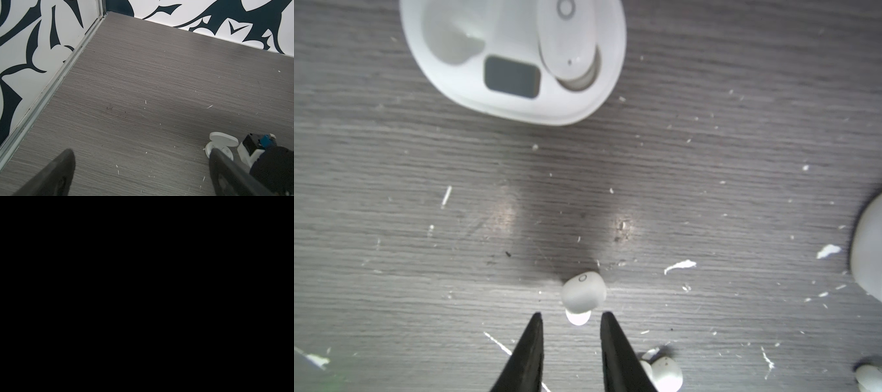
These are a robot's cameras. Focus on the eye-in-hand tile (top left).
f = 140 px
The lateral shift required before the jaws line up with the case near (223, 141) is 18.7 centimetres to the right.
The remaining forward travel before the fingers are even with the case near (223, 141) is 15.4 centimetres.
